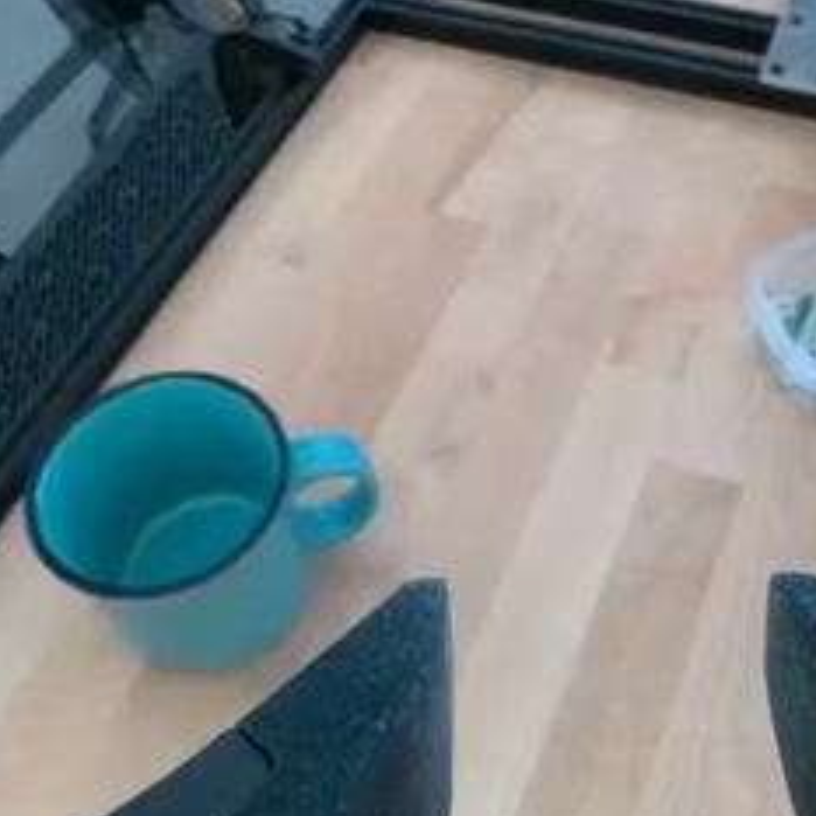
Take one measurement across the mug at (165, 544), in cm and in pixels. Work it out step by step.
Real span ~ 10.9 cm
Endpoints: (112, 619), (266, 407)
Span in the image = sqrt((266 - 112)**2 + (619 - 407)**2) = 262 px
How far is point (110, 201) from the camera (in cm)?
104.9
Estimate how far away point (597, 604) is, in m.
0.542
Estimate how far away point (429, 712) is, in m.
0.086
